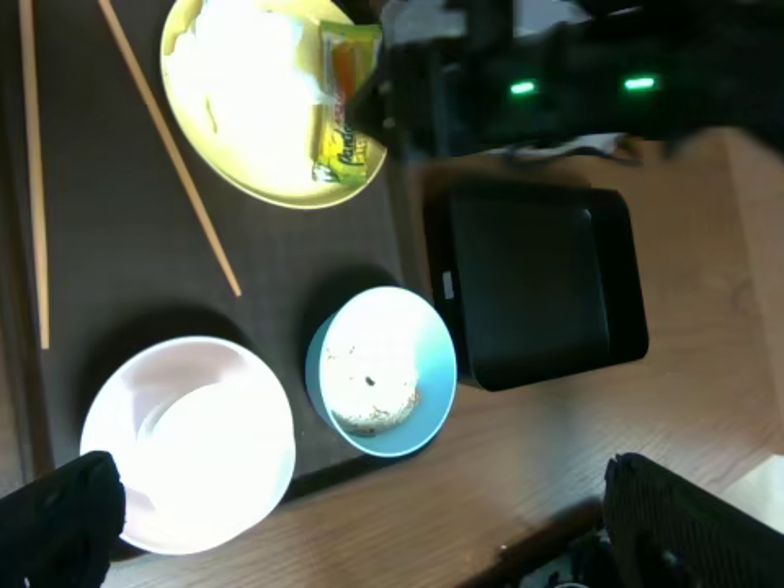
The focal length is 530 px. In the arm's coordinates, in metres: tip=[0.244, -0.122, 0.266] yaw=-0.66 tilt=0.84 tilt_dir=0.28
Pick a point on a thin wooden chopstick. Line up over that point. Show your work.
Thin wooden chopstick: pixel (195, 193)
Where the gripper would land: (118, 422)
Gap right in the picture: about 0.039 m
Gap up in the picture: about 0.152 m
Picture right, in the arm's axes = (cos(yaw), sin(yaw)) = (cos(-0.66), sin(-0.66)) = (0.790, -0.613)
Picture up, in the arm's axes = (-sin(yaw), cos(yaw)) = (0.613, 0.790)
Move = gap right * picture right + gap up * picture up = 0.039 * (0.790, -0.613) + 0.152 * (0.613, 0.790) = (0.124, 0.096) m
New position = tip + move = (0.244, -0.122) + (0.124, 0.096) = (0.368, -0.026) m
Distance to move = sqrt(0.124^2 + 0.096^2) = 0.157 m
Lined up before the move (within 0.02 m)? 0.157 >= 0.02, so no
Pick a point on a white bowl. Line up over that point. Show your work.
White bowl: pixel (190, 423)
Where the gripper would land: (118, 422)
Gap right in the picture: about 0.044 m
Gap up in the picture: about -0.001 m
Picture right, in the arm's axes = (cos(yaw), sin(yaw)) = (cos(-0.66), sin(-0.66)) = (0.790, -0.613)
Picture up, in the arm's axes = (-sin(yaw), cos(yaw)) = (0.613, 0.790)
Move = gap right * picture right + gap up * picture up = 0.044 * (0.790, -0.613) + (-0.001) * (0.613, 0.790) = (0.034, -0.028) m
New position = tip + move = (0.244, -0.122) + (0.034, -0.028) = (0.278, -0.150) m
Distance to move = sqrt(0.034^2 + (-0.028)^2) = 0.044 m
Lined up before the move (within 0.02 m)? 0.044 >= 0.02, so no
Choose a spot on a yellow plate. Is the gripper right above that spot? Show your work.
Yellow plate: pixel (270, 173)
Where the gripper would land: (118, 422)
Gap right in the picture: about 0.093 m
Gap up in the picture: about 0.179 m
Picture right, in the arm's axes = (cos(yaw), sin(yaw)) = (cos(-0.66), sin(-0.66)) = (0.790, -0.613)
Picture up, in the arm's axes = (-sin(yaw), cos(yaw)) = (0.613, 0.790)
Move = gap right * picture right + gap up * picture up = 0.093 * (0.790, -0.613) + 0.179 * (0.613, 0.790) = (0.183, 0.084) m
New position = tip + move = (0.244, -0.122) + (0.183, 0.084) = (0.427, -0.038) m
Distance to move = sqrt(0.183^2 + 0.084^2) = 0.201 m
Lined up (within 0.02 m)? 0.201 >= 0.02, so no
